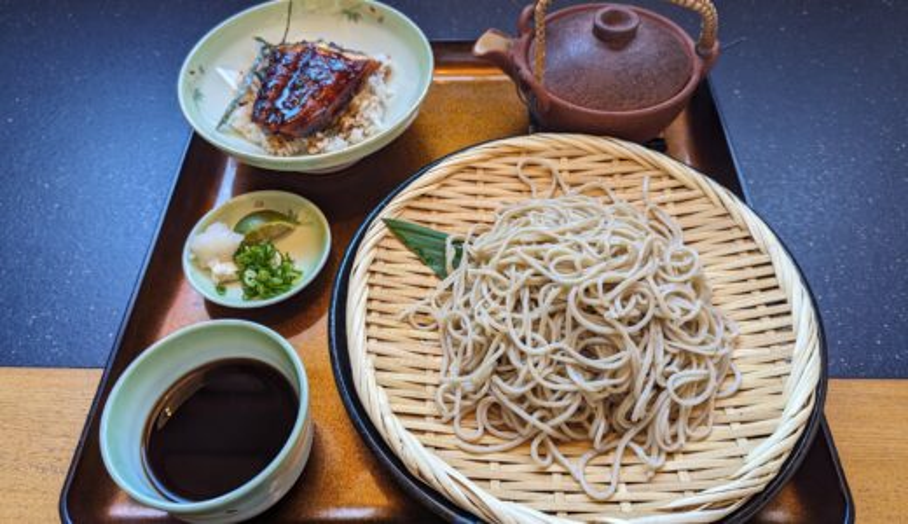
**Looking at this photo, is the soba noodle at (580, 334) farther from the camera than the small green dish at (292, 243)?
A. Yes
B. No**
B. No

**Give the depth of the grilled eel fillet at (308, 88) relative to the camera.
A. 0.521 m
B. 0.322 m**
A. 0.521 m

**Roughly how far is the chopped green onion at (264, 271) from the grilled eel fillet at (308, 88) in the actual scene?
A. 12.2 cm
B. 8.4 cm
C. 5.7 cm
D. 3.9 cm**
A. 12.2 cm

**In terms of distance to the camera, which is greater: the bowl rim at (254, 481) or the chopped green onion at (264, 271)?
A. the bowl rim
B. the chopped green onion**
B. the chopped green onion

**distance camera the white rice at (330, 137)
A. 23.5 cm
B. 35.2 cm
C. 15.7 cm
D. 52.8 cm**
D. 52.8 cm

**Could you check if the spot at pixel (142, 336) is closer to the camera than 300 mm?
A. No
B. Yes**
A. No

